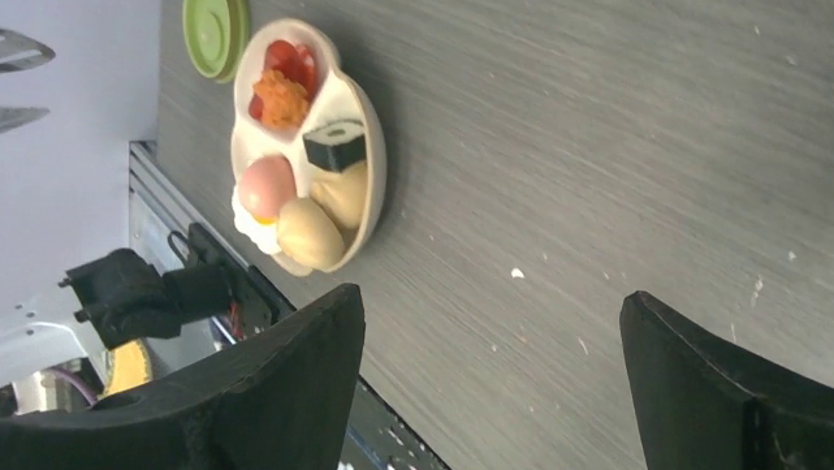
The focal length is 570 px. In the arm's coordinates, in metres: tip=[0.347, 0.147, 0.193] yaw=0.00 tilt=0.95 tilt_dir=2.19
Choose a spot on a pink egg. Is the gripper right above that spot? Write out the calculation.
Pink egg: pixel (266, 188)
Spot straight below the gripper: (715, 227)
Gap right in the picture ≈ -0.348 m
Gap up in the picture ≈ 0.008 m
Picture right, in the arm's axes = (cos(yaw), sin(yaw)) = (cos(0.00), sin(0.00)) = (1.000, 0.000)
Picture up, in the arm's axes = (-sin(yaw), cos(yaw)) = (0.000, 1.000)
Move = gap right × picture right + gap up × picture up = -0.348 × (1.000, 0.000) + 0.008 × (0.000, 1.000) = (-0.348, 0.008) m
Target = tip + move = (0.347, 0.147) + (-0.348, 0.008) = (-0.001, 0.155) m
Distance to move = √((-0.348)² + 0.008²) = 0.348 m
Lined up (within 0.02 m)? 0.348 ≥ 0.02, so no
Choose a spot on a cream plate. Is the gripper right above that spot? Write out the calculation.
Cream plate: pixel (341, 102)
Spot straight below the gripper: (715, 227)
Gap right in the picture ≈ -0.269 m
Gap up in the picture ≈ 0.074 m
Picture right, in the arm's axes = (cos(yaw), sin(yaw)) = (cos(0.00), sin(0.00)) = (1.000, 0.000)
Picture up, in the arm's axes = (-sin(yaw), cos(yaw)) = (0.000, 1.000)
Move = gap right × picture right + gap up × picture up = -0.269 × (1.000, 0.000) + 0.074 × (0.000, 1.000) = (-0.269, 0.074) m
Target = tip + move = (0.347, 0.147) + (-0.269, 0.074) = (0.078, 0.221) m
Distance to move = √((-0.269)² + 0.074²) = 0.279 m
Lined up (within 0.02 m)? 0.279 ≥ 0.02, so no
